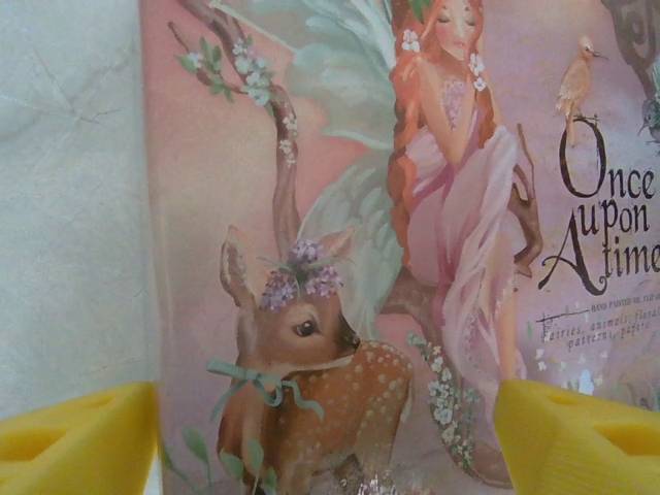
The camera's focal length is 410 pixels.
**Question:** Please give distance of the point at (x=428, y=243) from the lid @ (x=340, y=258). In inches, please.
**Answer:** Approx. 1.0 inches.

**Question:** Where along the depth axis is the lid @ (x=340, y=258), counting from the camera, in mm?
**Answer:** Approx. 88 millimetres.

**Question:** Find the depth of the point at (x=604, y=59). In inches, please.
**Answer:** Approx. 5.3 inches.

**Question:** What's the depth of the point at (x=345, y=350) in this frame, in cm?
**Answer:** Approx. 8.8 centimetres.

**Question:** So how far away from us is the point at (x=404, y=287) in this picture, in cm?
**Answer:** Approx. 9.6 centimetres.

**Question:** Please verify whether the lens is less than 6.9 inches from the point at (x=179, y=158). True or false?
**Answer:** True.

